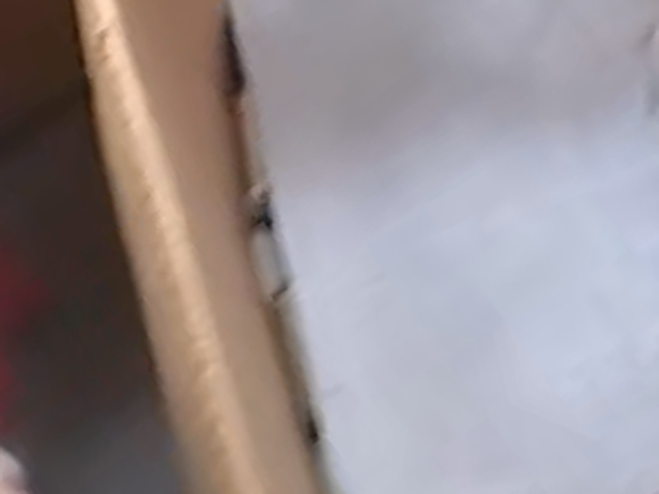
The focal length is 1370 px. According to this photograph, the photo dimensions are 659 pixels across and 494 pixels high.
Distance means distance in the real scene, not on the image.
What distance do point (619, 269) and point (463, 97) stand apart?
0.107m

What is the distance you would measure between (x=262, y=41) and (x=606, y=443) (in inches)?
9.63

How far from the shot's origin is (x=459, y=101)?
63.0cm

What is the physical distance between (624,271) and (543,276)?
3.4 cm

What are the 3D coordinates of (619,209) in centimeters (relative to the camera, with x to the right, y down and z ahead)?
(12.7, -1.7, 60.1)

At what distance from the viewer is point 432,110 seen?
2.076 feet

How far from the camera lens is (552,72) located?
622 mm

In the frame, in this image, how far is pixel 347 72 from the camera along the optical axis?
0.643 meters

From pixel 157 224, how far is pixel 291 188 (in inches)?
9.69

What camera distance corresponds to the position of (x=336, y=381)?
1.894 feet

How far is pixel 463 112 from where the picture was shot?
62.9 cm

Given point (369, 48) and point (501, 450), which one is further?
point (369, 48)

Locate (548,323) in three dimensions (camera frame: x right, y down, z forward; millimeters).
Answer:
(94, 32, 594)

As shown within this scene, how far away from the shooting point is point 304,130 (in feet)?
2.107

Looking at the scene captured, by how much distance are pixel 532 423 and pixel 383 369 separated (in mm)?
65

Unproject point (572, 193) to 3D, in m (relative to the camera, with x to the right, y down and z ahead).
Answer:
(0.108, -0.024, 0.610)

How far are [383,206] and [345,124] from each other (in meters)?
0.047

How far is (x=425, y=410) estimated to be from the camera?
0.575m

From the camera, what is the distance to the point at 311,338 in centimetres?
58.5

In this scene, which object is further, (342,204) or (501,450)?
(342,204)
